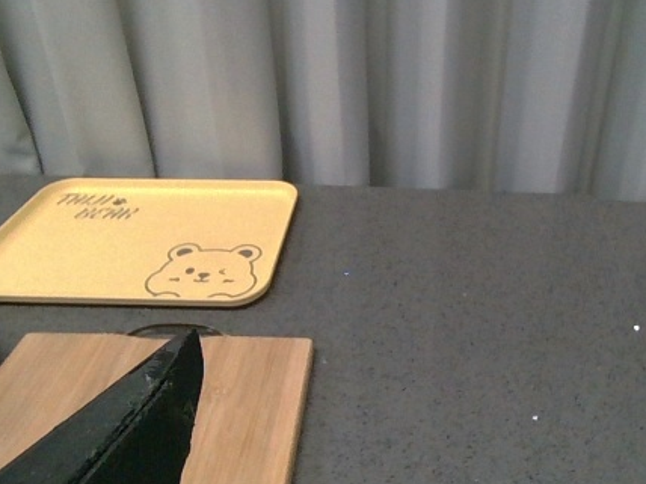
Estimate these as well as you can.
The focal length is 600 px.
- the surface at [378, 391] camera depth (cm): 46.3
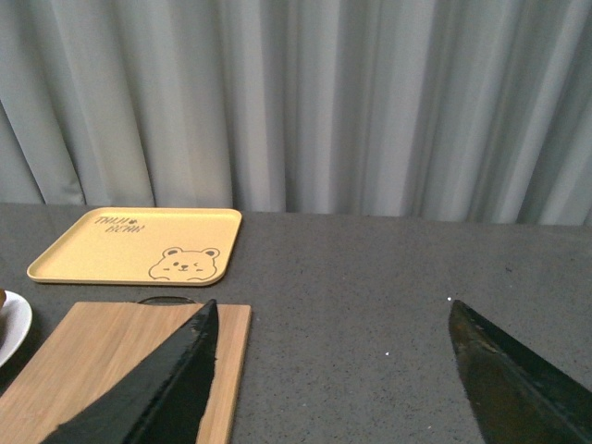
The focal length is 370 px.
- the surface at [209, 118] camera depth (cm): 66.5
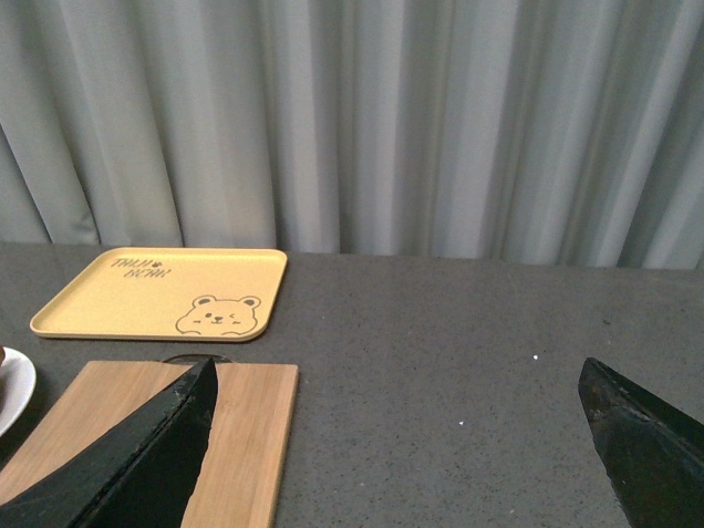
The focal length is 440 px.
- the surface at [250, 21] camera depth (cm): 59.6
